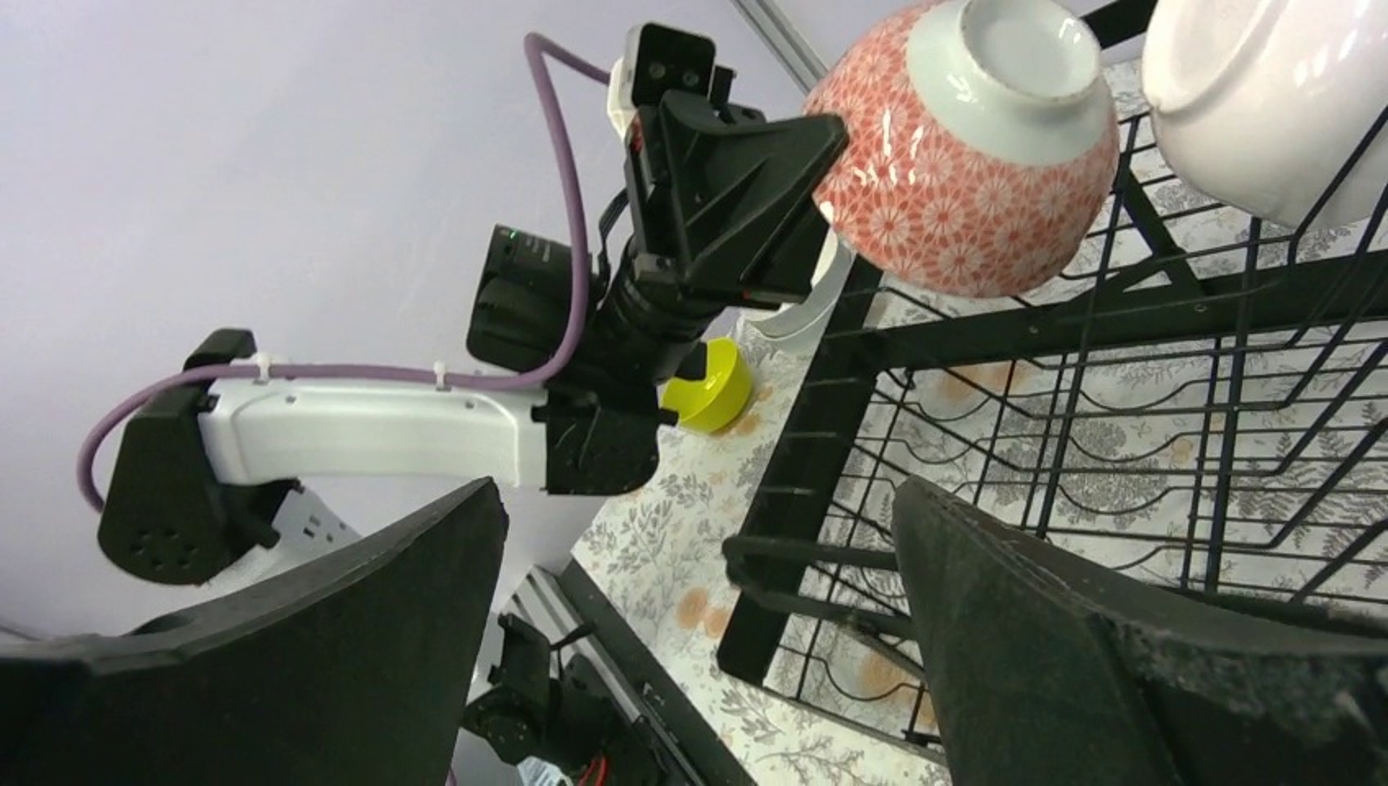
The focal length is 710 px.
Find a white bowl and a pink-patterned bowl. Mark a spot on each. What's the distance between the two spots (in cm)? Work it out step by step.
White bowl: pixel (1264, 69), depth ≈ 18.4 cm
Pink-patterned bowl: pixel (961, 192), depth ≈ 21.8 cm
Gap in the image plane ≈ 7.2 cm
Depth gap = 21.8 − 18.4 = 3.4 cm
Straight-line distance = √(gap in the image plane² + depth gap²) = √(7.2² + 3.4²) = 8.0 cm
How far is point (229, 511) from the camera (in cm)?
40.2
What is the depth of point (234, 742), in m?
0.064
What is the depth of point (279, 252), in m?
0.702
